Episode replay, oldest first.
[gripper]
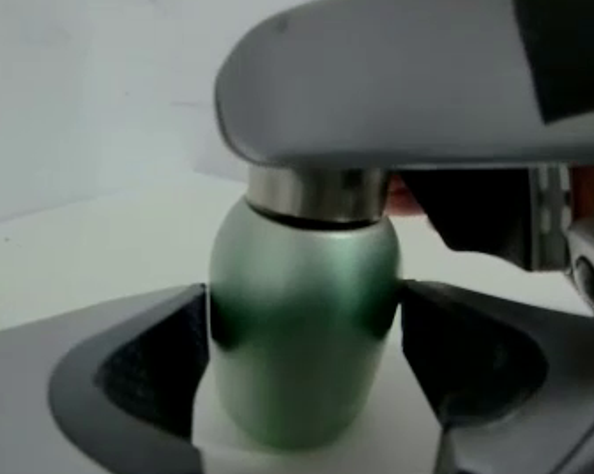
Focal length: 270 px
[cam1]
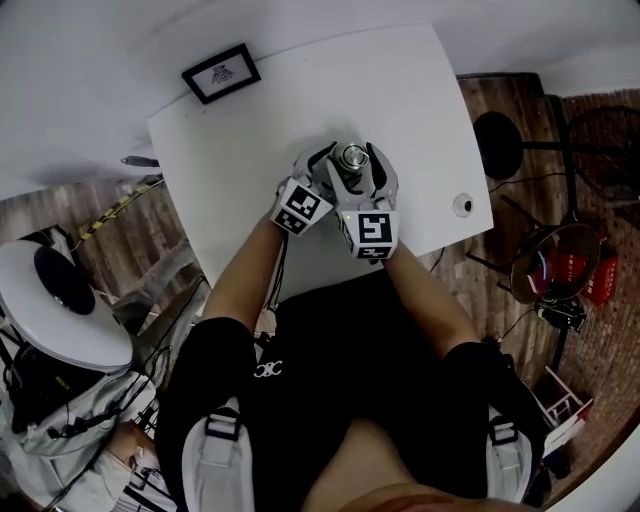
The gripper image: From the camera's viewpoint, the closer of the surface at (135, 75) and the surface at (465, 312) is the surface at (465, 312).
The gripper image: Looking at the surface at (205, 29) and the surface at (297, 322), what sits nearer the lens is the surface at (297, 322).
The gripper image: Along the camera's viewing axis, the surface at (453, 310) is 91 millimetres out.
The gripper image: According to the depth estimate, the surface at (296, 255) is 93 millimetres from the camera.
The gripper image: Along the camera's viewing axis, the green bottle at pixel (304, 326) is 103 millimetres out.
